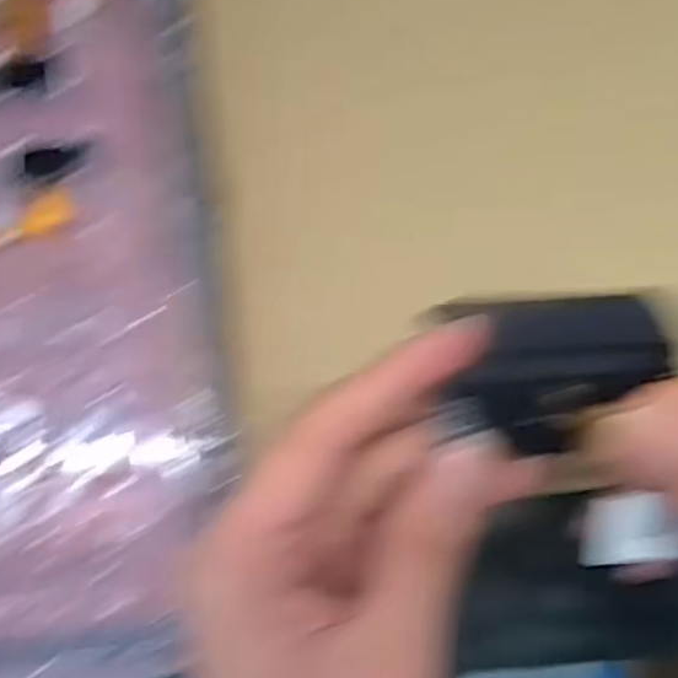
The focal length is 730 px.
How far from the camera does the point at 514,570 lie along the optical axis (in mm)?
268

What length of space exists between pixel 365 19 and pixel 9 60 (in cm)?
16.5

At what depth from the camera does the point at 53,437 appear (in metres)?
0.267

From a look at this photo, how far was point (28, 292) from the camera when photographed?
0.280 meters

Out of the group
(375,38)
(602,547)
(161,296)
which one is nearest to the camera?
(602,547)

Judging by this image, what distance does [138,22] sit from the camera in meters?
0.296

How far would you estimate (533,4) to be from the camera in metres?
0.375

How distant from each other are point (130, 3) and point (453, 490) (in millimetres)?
229

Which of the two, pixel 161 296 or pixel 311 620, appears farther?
pixel 161 296

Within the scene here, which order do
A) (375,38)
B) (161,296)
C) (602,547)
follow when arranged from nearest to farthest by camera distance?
1. (602,547)
2. (161,296)
3. (375,38)

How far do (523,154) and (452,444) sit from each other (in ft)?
0.802

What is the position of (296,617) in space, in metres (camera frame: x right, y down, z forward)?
(-0.010, 0.070, 0.176)

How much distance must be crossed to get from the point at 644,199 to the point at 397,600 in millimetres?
279

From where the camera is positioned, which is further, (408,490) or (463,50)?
(463,50)

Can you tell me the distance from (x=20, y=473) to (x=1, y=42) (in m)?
0.166

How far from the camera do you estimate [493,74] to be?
38.3 cm

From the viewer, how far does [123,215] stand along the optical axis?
278mm

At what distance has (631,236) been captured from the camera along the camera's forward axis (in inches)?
14.76

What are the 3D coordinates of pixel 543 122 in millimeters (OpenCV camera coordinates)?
(108, -111, 385)

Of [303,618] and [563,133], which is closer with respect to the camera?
[303,618]

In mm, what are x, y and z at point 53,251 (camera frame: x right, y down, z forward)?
(-104, -31, 278)

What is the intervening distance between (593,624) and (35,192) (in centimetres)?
26.9

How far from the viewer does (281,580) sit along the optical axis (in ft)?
0.579
